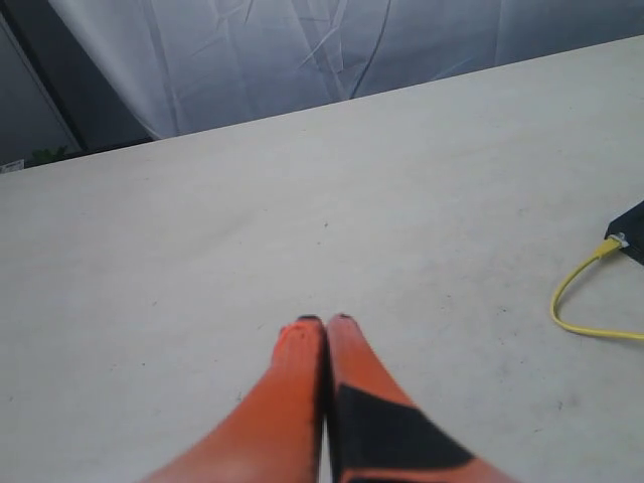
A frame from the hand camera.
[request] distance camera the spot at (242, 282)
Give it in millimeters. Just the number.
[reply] 491
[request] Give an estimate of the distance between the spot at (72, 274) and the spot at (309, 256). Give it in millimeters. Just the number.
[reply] 254
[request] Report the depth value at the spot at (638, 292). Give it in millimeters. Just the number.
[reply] 426
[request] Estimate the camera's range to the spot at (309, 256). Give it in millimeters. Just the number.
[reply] 503
